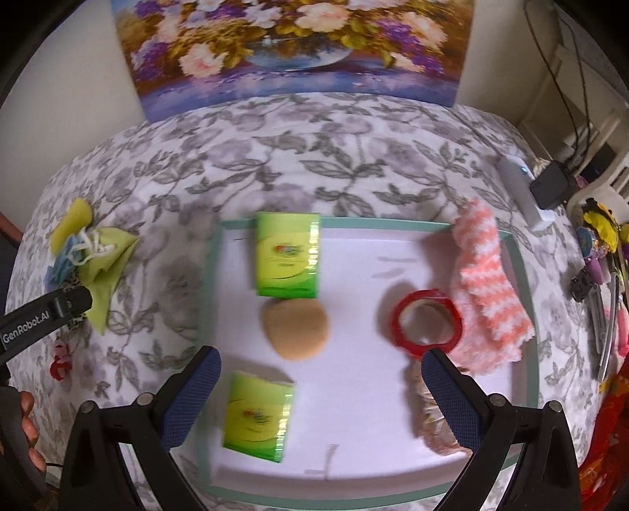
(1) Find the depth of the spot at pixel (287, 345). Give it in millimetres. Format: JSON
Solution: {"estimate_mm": 174}
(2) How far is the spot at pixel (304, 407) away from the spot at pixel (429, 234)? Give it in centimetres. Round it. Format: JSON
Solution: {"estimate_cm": 18}
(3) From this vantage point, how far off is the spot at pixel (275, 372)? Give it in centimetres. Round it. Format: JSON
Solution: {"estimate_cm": 18}
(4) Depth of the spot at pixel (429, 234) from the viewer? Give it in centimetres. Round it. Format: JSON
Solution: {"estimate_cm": 20}
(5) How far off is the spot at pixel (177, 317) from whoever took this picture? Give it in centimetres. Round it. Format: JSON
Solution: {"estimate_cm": 20}
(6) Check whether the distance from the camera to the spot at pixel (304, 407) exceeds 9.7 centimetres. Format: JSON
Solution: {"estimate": true}
